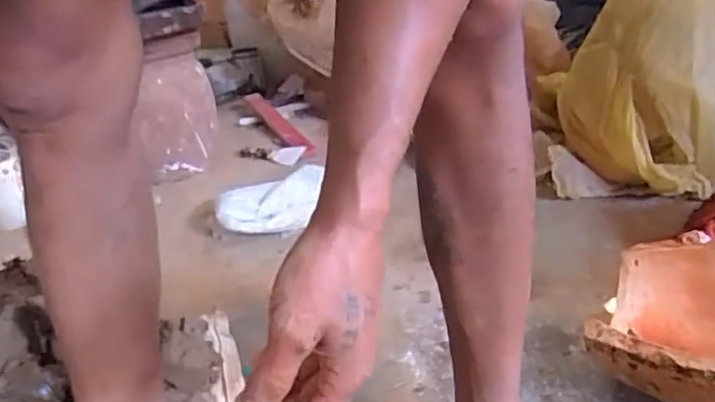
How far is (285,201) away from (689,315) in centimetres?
81.6

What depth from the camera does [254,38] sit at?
99.88 inches

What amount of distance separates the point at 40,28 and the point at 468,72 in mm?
300

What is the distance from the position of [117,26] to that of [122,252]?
0.181 meters

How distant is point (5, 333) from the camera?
726 mm

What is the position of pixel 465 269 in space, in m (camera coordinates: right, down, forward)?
(0.090, 0.057, 0.520)

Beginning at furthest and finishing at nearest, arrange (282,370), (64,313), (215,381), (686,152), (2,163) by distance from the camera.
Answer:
(2,163) > (686,152) > (215,381) > (64,313) > (282,370)

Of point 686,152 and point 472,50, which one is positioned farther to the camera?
point 686,152

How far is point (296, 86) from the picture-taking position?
2412mm

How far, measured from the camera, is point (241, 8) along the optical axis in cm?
255.4

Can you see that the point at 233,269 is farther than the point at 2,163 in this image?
No

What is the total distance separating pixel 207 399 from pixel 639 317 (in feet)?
1.891

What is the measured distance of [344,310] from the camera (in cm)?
34.8

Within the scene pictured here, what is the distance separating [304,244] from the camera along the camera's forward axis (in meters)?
0.355

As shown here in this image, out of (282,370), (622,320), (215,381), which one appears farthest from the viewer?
(215,381)

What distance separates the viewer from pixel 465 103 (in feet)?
1.506

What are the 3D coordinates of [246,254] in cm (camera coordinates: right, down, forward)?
(-20.9, 10.8, 127.7)

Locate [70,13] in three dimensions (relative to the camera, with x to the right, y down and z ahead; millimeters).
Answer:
(-200, -129, 505)

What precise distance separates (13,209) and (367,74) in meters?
1.366

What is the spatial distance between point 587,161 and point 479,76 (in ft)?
2.944

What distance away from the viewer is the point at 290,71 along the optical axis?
2455 mm

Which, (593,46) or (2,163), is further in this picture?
(2,163)

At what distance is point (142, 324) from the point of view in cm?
59.3
